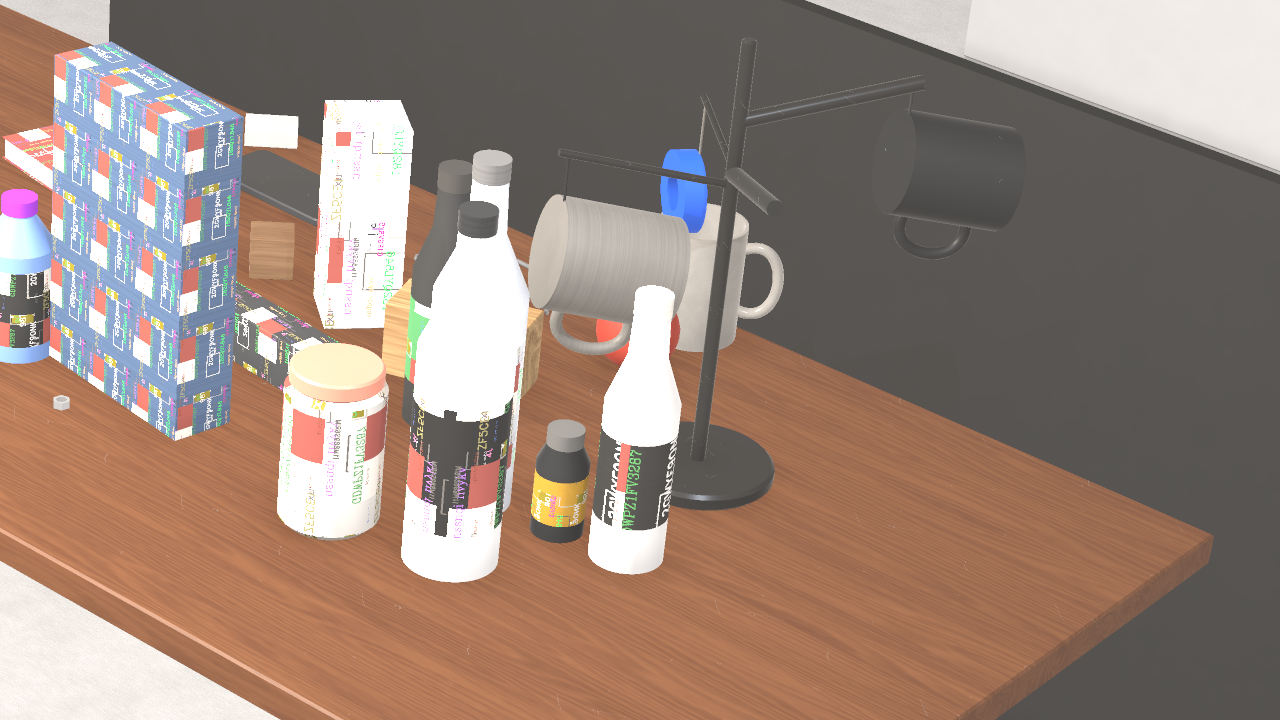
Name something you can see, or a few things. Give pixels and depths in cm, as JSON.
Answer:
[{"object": "bottle", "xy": [24, 279], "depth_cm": 268.9}, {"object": "cube", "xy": [271, 250], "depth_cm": 289.9}]

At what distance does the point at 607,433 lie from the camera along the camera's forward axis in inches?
97.58

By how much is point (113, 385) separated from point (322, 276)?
24.4 cm

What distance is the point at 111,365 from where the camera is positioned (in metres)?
2.67

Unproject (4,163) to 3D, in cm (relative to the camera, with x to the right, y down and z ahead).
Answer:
(-60.7, -18.8, 307.4)

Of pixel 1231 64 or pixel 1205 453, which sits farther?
pixel 1231 64

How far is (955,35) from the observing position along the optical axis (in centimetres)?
589.6

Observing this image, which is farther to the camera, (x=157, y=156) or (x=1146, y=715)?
(x=1146, y=715)

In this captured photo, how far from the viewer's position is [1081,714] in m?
3.26

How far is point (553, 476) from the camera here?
2525 mm

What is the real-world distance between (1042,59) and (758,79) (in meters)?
2.53

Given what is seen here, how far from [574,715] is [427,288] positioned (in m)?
0.45

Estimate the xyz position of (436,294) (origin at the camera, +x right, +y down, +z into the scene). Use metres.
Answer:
(-0.158, -0.051, 2.502)

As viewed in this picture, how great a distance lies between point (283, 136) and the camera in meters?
3.16

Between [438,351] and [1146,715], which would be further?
[1146,715]

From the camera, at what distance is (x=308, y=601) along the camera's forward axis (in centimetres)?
244.0

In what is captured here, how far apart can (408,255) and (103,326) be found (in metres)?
0.40

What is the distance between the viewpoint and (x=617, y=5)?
3.34 metres
